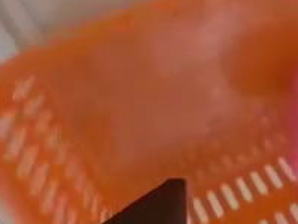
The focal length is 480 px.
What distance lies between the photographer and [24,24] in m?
0.182

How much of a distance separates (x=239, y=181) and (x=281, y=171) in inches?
0.73

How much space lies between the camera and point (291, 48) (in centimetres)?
19.4

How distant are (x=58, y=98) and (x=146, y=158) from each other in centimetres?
4.6

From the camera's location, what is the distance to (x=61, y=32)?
185 millimetres

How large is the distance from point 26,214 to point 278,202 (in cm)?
9.8

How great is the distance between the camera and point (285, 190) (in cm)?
19.4

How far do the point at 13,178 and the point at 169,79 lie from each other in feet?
0.241

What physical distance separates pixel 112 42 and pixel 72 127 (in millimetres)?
36

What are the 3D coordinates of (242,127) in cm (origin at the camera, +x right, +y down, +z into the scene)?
(4.1, 0.7, 20.6)

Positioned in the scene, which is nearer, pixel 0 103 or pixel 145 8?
pixel 0 103

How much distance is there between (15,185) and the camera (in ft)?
0.479

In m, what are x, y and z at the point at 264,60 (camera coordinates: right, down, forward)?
(0.048, -0.021, 0.195)

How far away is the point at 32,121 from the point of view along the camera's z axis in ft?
0.543

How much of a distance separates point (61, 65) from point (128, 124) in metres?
0.036

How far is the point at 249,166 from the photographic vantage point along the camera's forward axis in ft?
0.690

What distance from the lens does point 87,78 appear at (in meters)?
0.187

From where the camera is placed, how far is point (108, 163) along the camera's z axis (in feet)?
0.669

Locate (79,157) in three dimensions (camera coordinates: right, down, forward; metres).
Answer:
(-0.026, 0.018, 0.193)
